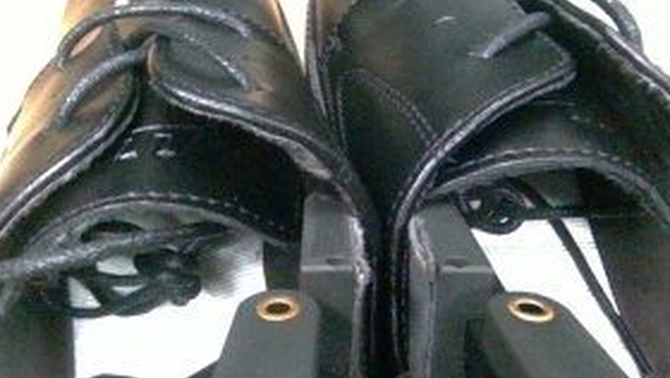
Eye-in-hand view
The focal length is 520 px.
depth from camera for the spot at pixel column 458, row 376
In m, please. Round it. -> 0.08 m
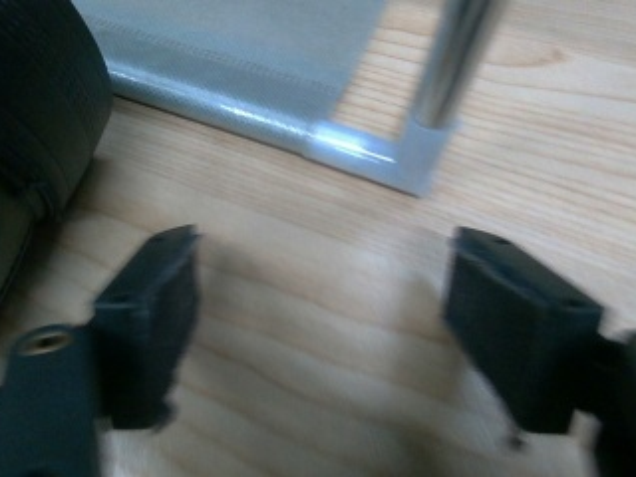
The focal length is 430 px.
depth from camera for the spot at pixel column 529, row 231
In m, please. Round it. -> 0.12 m
